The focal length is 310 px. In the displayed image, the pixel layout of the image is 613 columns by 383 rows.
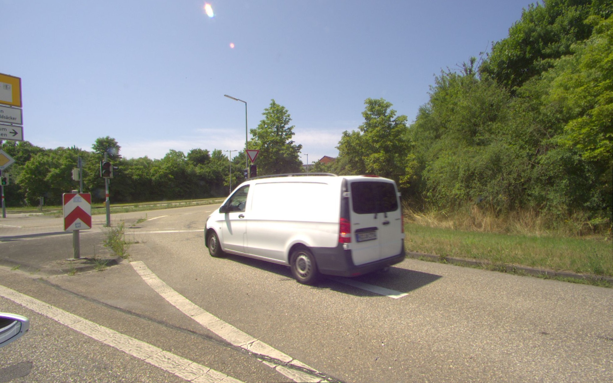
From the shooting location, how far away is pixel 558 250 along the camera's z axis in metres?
7.35

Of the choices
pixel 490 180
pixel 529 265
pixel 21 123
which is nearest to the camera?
pixel 529 265

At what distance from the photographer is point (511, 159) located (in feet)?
40.8

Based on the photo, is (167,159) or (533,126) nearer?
(533,126)

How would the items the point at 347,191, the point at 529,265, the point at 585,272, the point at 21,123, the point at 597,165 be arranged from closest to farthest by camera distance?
1. the point at 347,191
2. the point at 585,272
3. the point at 529,265
4. the point at 597,165
5. the point at 21,123

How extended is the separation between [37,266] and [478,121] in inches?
671

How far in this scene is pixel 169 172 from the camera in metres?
65.4

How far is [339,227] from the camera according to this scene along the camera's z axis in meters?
4.77

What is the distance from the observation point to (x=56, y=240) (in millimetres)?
9785

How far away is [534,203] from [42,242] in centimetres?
1669

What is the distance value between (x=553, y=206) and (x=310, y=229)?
36.1 ft

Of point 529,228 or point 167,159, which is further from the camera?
point 167,159

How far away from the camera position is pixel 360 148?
1764 centimetres

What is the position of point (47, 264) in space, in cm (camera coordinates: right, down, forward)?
(-533, 132, 643)

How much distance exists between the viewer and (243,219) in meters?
6.59

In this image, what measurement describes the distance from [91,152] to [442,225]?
65.5m

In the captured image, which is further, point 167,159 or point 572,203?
point 167,159

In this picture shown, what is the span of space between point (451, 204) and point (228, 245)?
1129 centimetres

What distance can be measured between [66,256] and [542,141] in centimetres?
1782

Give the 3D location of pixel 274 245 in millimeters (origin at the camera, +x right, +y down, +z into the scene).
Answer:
(-614, 864, 5881)

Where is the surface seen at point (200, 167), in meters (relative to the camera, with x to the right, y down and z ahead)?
(-24.30, -6.69, 71.93)

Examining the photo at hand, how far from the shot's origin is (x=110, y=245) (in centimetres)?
880

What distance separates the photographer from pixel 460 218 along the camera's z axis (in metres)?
13.5
